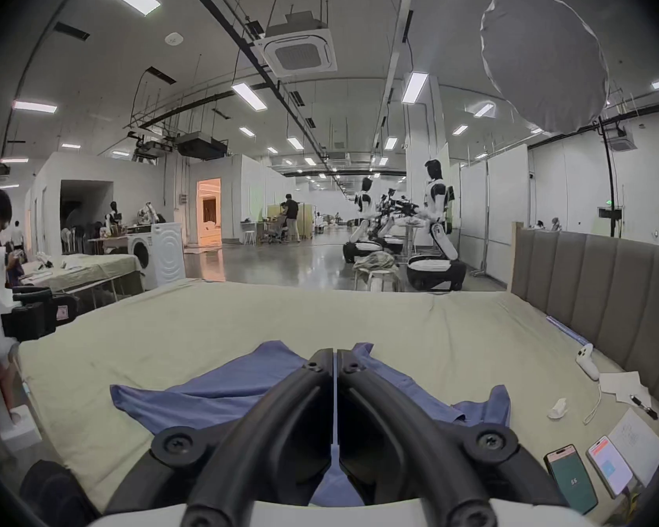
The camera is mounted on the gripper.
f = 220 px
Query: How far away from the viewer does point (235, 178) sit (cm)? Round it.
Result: 575 centimeters
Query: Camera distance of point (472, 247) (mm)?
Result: 3179 millimeters
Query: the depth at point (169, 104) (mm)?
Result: 3549 millimeters
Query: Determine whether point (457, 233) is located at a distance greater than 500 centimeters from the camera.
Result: No
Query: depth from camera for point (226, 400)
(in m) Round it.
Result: 0.36 meters
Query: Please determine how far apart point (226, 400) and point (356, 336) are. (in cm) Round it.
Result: 41 centimeters
